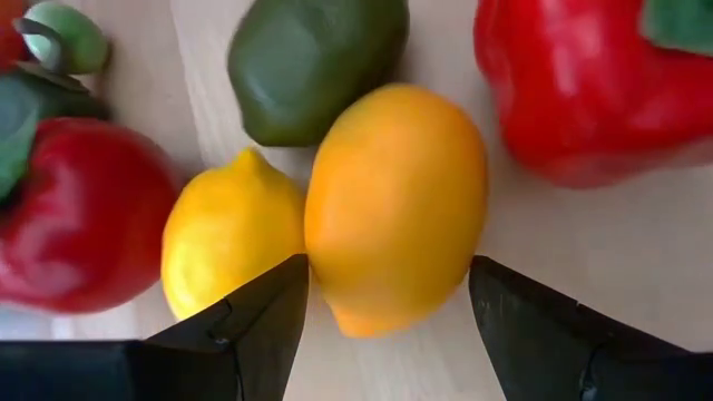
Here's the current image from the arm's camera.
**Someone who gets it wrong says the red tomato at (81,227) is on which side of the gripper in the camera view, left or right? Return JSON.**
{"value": "right"}

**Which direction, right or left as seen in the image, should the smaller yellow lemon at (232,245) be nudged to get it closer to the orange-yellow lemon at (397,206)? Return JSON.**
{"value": "right"}

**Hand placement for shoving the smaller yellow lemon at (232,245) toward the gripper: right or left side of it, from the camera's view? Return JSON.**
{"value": "left"}

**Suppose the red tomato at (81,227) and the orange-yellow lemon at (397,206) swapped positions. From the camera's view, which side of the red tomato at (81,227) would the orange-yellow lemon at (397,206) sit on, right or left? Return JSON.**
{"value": "left"}

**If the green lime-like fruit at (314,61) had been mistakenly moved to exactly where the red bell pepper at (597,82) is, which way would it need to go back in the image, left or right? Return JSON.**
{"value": "left"}

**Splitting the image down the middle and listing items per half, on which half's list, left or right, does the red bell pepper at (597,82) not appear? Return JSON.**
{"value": "left"}

